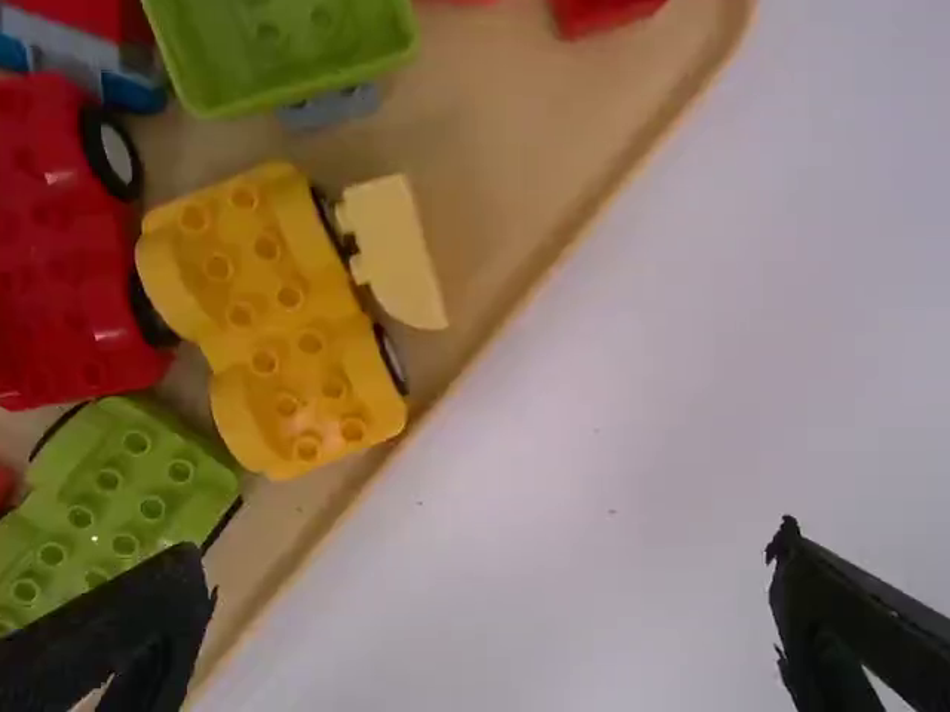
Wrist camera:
Question: I need to center on the pale yellow block. Shift left or right?
Answer: left

Question: In the direction the fingers point, how far is the pale yellow block ahead of the jaws? A rough figure will do.
Answer: 103 mm

